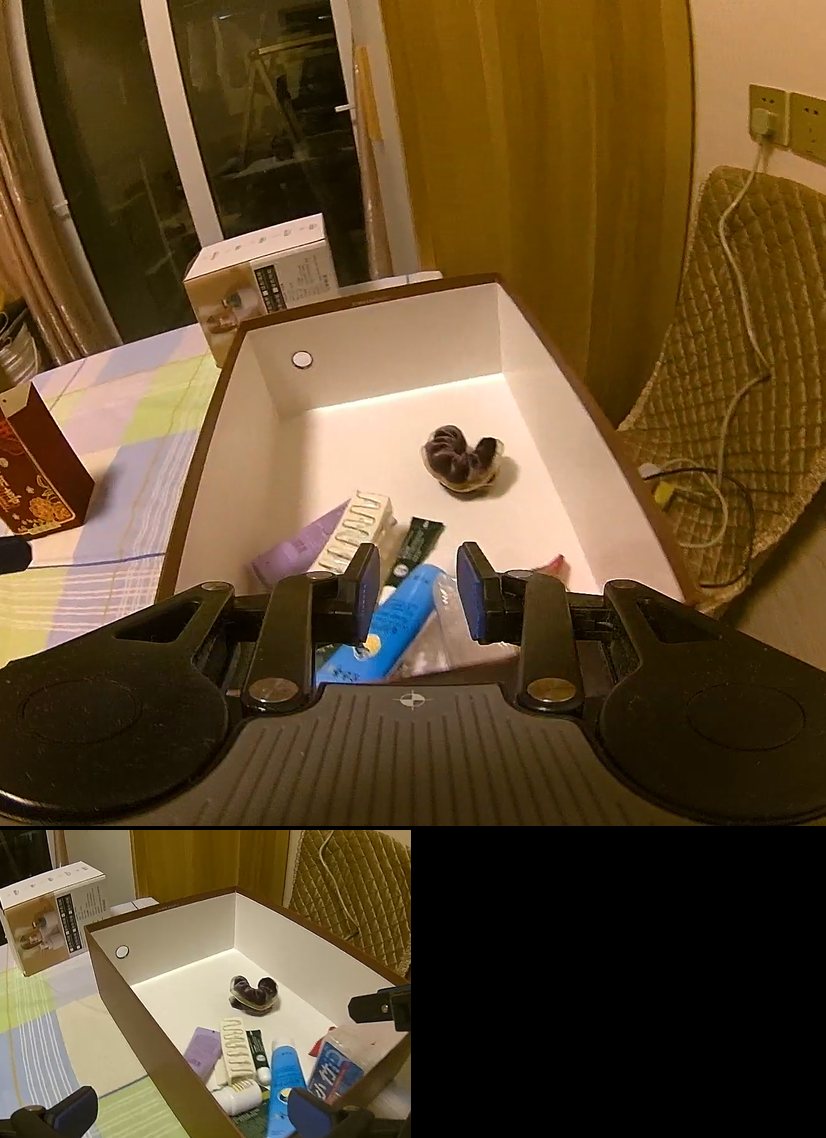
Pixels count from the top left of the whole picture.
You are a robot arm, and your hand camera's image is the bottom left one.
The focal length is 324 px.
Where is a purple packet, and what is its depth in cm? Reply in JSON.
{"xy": [201, 1051], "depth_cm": 35.7}
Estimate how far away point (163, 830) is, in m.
0.66
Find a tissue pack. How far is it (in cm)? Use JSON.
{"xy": [337, 1072], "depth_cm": 28.0}
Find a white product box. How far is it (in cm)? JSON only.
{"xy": [51, 918], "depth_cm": 48.5}
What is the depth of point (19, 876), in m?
1.53
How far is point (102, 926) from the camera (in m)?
0.40
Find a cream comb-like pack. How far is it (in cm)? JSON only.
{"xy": [235, 1055], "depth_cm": 32.1}
